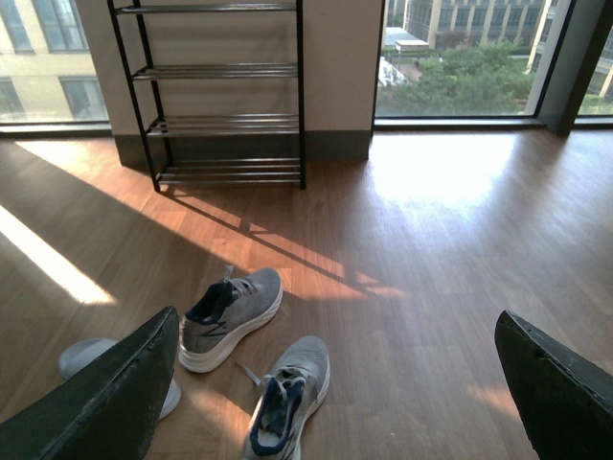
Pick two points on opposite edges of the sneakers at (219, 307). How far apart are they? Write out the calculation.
True size ≈ 11.1 cm
Endpoints: (205, 292), (244, 335)
Size in the image = √((244 − 205)² + (335 − 292)²) = 58 px
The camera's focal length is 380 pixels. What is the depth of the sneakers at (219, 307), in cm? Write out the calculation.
Depth = focal length × true size ÷ size in the image = 380 × 11.1 ÷ 58 = 72.7 cm
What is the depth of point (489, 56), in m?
1.68
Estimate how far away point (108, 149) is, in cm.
160.5
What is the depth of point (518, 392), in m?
0.09
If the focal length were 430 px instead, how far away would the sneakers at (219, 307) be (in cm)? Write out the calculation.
Depth = focal length × true size ÷ size in the image = 430 × 11.1 ÷ 58 = 82.3 cm
